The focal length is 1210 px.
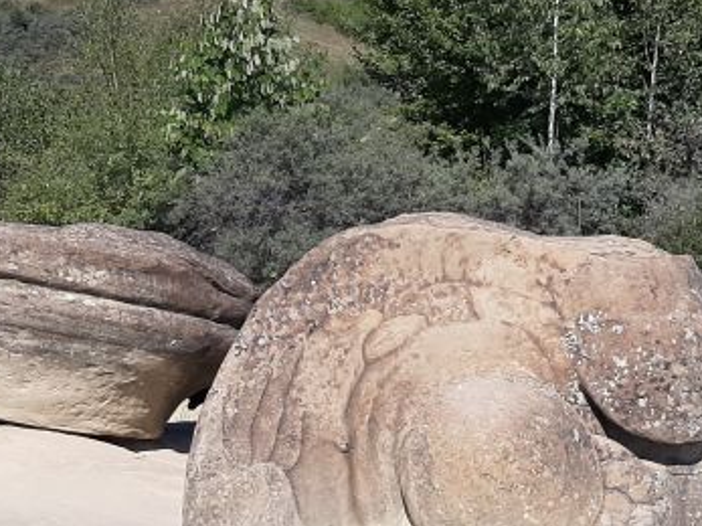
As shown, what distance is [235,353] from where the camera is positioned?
20.6ft

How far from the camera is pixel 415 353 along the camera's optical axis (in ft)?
19.4

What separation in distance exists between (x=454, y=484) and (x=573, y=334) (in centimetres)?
94

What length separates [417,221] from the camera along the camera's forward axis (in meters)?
6.31

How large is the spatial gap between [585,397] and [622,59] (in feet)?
47.4

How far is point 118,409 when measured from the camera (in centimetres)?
939

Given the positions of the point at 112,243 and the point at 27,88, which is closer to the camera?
the point at 112,243

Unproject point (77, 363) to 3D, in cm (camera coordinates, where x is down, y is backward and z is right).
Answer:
(74, -891, -199)

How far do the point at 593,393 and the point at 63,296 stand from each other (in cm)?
424

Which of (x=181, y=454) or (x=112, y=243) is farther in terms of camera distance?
(x=181, y=454)

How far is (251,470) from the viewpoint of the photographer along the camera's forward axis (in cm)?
602

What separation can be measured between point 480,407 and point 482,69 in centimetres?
1508

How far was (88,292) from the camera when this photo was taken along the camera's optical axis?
8581 mm

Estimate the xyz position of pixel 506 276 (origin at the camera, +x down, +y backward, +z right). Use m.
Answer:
(0.07, -5.99, 0.78)

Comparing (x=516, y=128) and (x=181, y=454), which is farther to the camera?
(x=516, y=128)

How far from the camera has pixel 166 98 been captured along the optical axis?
71.1ft

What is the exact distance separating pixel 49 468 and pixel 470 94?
13.5 metres

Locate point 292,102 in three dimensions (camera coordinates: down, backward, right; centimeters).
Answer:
(-241, -1860, -87)

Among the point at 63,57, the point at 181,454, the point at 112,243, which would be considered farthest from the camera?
the point at 63,57

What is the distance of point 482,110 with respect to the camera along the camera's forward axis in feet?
69.7

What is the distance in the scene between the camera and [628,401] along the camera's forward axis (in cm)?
572

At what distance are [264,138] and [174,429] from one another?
6782mm

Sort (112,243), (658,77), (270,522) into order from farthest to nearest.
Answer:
(658,77) → (112,243) → (270,522)
